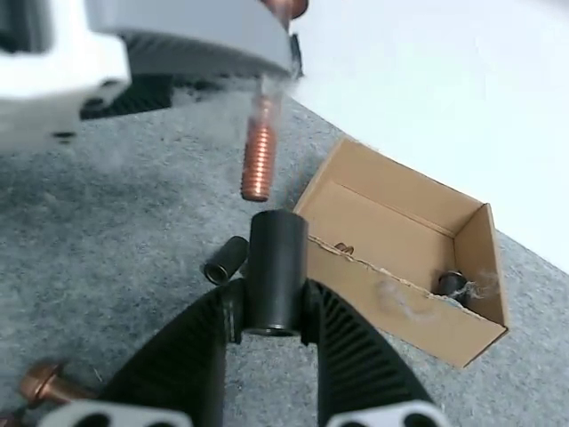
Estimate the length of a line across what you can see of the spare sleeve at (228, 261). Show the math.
Physical size ~ 1.8 cm
Edges: (218, 251), (237, 270)
Apparent size = sqrt((237 - 218)**2 + (270 - 251)**2) = 27 px
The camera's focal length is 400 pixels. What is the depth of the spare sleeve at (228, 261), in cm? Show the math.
Depth = focal length * physical size / apparent size = 400 * 1.8 / 27 = 26.7 cm
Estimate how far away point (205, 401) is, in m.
0.08
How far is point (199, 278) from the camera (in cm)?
25.8
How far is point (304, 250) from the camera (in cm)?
13.7
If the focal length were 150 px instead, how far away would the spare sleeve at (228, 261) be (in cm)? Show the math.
Depth = focal length * physical size / apparent size = 150 * 1.8 / 27 = 10.0 cm
